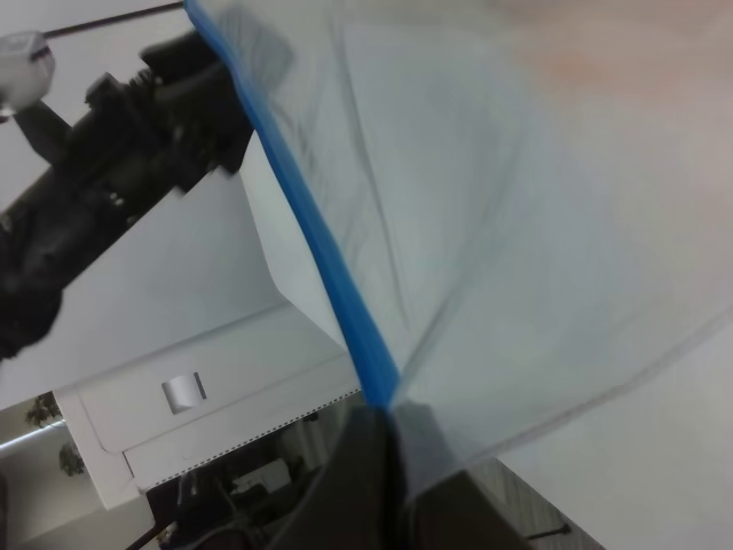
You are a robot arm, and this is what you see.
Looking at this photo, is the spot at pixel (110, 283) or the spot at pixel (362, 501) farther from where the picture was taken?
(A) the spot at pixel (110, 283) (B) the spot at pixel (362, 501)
A
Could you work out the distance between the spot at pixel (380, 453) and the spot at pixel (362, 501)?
1.2 cm.
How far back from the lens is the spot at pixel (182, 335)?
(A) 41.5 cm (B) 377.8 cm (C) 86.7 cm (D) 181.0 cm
C
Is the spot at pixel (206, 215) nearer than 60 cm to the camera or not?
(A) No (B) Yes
A
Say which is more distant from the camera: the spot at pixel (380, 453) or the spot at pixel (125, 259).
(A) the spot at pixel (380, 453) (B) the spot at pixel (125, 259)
B
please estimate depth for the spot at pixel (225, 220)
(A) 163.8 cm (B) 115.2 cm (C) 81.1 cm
C
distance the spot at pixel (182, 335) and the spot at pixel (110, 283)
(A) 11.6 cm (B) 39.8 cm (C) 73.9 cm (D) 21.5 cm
A
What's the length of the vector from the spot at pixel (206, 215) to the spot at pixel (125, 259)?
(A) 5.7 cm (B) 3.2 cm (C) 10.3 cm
C
